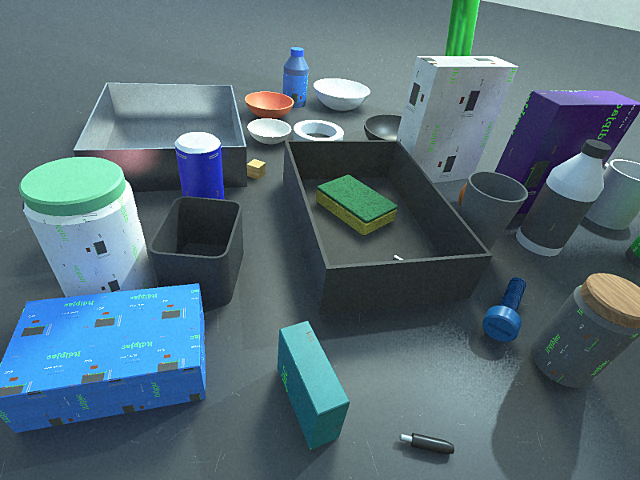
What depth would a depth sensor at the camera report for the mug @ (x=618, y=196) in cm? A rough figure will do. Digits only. 62
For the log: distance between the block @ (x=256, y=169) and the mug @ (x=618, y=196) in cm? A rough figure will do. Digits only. 60
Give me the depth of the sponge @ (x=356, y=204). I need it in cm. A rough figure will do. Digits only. 57
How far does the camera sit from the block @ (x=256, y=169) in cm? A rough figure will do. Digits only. 64
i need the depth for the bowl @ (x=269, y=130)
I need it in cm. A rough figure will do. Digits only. 79
